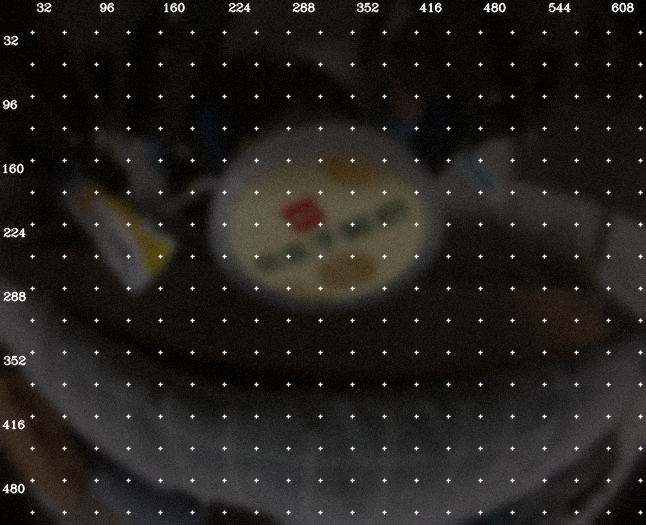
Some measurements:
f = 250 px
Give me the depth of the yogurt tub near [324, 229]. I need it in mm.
Around 83 mm.

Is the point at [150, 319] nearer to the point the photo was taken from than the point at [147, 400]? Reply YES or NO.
NO

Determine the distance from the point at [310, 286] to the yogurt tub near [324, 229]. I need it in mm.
About 32 mm, straight-line.

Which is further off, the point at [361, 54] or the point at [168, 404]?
That's the point at [361, 54].

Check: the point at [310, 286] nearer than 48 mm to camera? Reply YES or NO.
NO

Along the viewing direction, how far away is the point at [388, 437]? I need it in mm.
I'd say 118 mm.

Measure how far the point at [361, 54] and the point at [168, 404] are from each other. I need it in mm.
The distance is about 631 mm.

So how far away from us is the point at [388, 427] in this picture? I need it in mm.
Looks like 122 mm.

